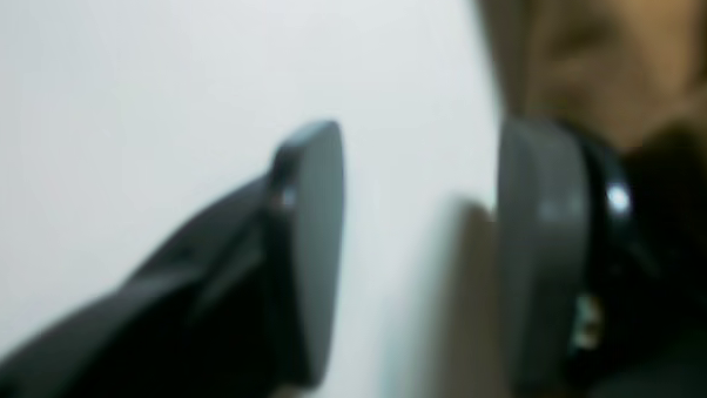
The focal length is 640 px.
**Question:** How far from the camera would you say the spot at pixel (624, 80) is (cm)?
**Answer:** ~10.5cm

**Question:** What depth would a depth sensor at the camera report for the spot at pixel (271, 248) (cm)?
**Answer:** ~8.5cm

**Question:** Guess how far the spot at pixel (442, 129) is from the lens. Answer in cm.
**Answer:** ~12.7cm

**Question:** Is the spot at pixel (40, 278) in excess of 8cm from the lens?
**Answer:** yes

**Question:** I want to know how far the spot at pixel (565, 288) is from the spot at pixel (442, 129). Answer in cm.
**Answer:** ~5.4cm

**Question:** The spot at pixel (565, 288) or the spot at pixel (473, 301): which one is nearer the camera?
**Answer:** the spot at pixel (565, 288)

**Question:** What distance separates the spot at pixel (547, 310) from the camera (cm)?
**Answer:** ~8.3cm

